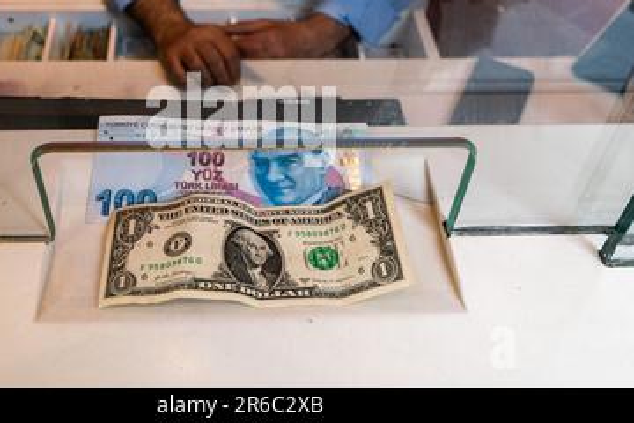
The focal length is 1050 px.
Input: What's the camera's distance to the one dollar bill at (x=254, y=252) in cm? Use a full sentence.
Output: Along the camera's viewing axis, the one dollar bill at (x=254, y=252) is 52.9 centimetres out.
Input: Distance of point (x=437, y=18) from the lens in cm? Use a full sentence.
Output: Point (x=437, y=18) sits 75.0 centimetres from the camera.
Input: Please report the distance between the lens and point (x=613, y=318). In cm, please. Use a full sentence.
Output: Looking through the camera, point (x=613, y=318) is about 51.4 centimetres away.
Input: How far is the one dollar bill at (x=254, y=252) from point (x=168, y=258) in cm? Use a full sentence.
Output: The real-world distance between the one dollar bill at (x=254, y=252) and point (x=168, y=258) is approximately 4.4 centimetres.
